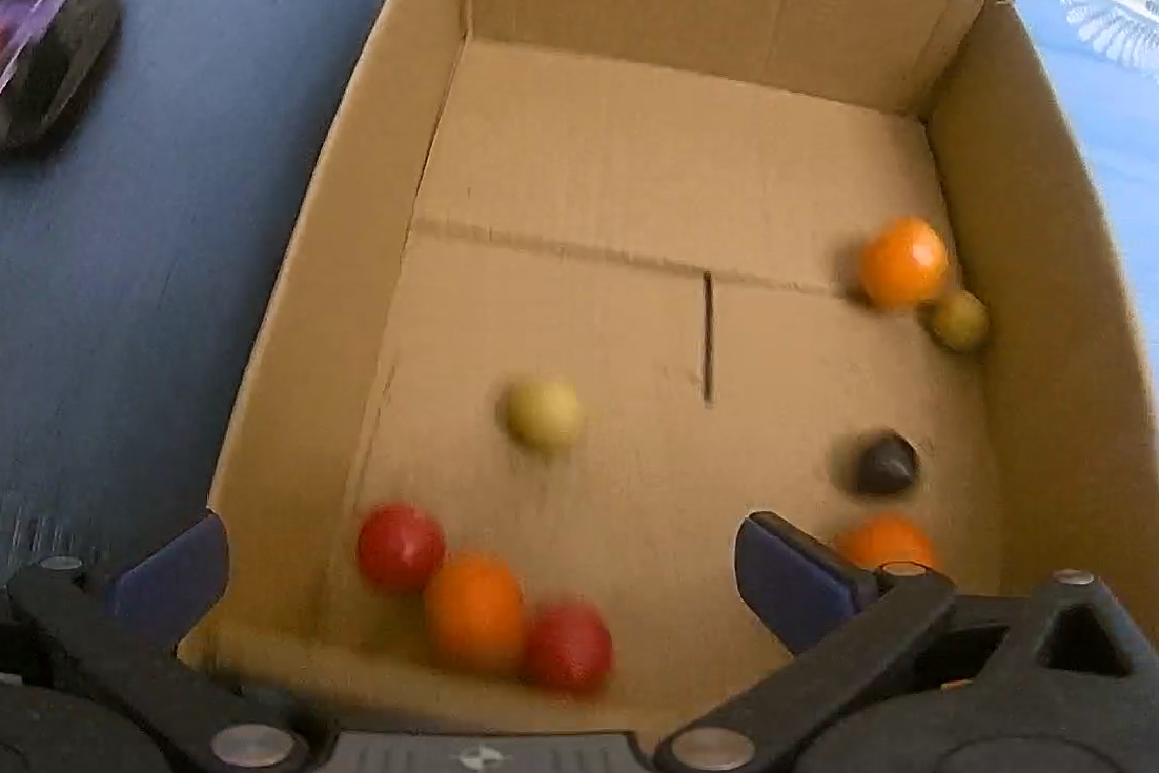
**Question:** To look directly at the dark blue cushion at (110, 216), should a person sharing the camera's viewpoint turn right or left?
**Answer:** left

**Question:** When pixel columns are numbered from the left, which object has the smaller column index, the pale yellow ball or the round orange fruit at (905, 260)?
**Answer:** the pale yellow ball

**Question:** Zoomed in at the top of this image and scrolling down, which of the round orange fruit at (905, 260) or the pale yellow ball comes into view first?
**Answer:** the round orange fruit

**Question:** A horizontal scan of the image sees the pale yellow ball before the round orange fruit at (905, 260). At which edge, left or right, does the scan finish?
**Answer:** right

